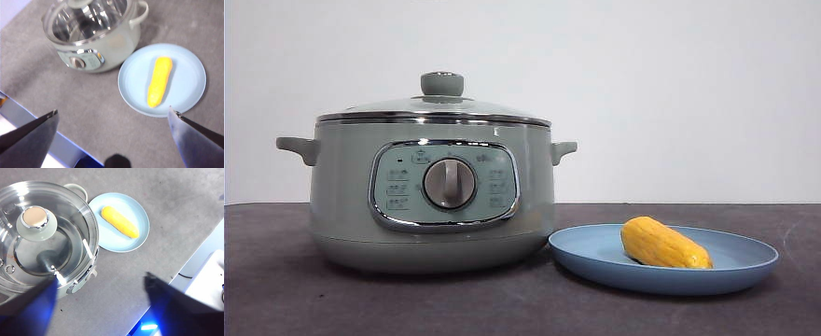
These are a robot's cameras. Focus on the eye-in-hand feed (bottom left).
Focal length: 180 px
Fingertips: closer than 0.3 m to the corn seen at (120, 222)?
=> no
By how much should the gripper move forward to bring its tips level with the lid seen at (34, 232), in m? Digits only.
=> 0.187
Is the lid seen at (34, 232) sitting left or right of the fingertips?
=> left
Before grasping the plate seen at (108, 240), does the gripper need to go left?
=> no
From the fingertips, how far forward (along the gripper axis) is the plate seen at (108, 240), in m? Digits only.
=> 0.372
